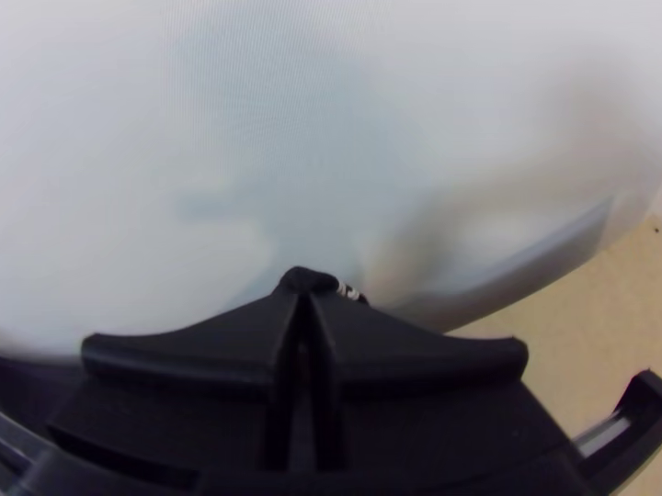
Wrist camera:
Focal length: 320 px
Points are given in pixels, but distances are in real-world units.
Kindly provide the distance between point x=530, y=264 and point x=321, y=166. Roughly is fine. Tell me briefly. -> 26 centimetres
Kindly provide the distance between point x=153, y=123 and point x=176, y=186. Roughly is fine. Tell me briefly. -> 4 centimetres
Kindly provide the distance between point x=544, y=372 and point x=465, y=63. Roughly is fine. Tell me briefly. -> 24 centimetres
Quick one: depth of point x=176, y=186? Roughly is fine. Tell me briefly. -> Estimated at 15 centimetres.
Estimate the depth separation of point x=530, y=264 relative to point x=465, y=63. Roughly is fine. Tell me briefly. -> 15 centimetres.
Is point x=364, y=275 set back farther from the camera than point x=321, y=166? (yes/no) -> Yes.
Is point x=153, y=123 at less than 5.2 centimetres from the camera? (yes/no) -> No.
